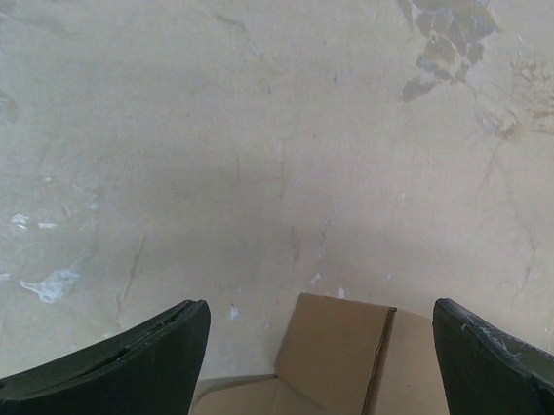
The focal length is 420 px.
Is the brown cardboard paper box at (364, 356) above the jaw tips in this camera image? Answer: No
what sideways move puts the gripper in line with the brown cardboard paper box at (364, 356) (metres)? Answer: Right by 0.018 meters
